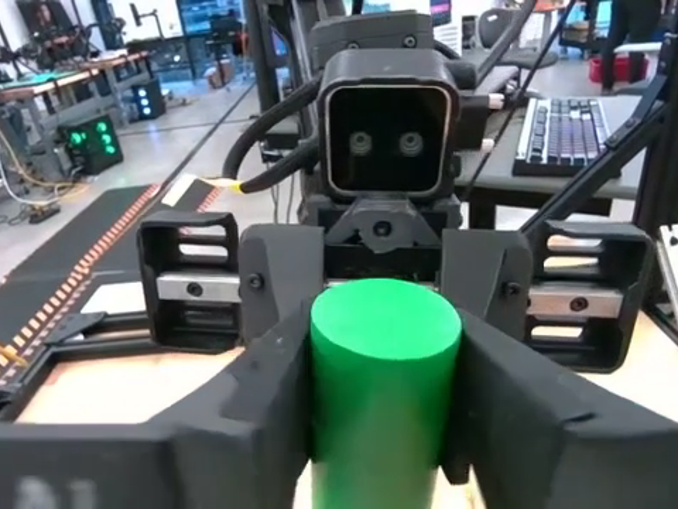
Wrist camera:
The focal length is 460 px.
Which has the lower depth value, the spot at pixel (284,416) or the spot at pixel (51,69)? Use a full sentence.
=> Checking the spot at pixel (284,416) against the spot at pixel (51,69), the one with less depth is the spot at pixel (284,416).
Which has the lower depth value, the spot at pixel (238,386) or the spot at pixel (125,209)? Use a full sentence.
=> Checking the spot at pixel (238,386) against the spot at pixel (125,209), the one with less depth is the spot at pixel (238,386).
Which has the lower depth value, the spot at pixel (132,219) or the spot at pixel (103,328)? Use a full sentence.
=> Checking the spot at pixel (132,219) against the spot at pixel (103,328), the one with less depth is the spot at pixel (103,328).
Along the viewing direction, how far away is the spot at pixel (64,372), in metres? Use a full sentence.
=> The distance between the camera and the spot at pixel (64,372) comes out to 0.558 m.
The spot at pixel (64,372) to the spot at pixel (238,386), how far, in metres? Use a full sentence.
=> Measured point to point, the spot at pixel (64,372) and the spot at pixel (238,386) are 0.602 m apart.
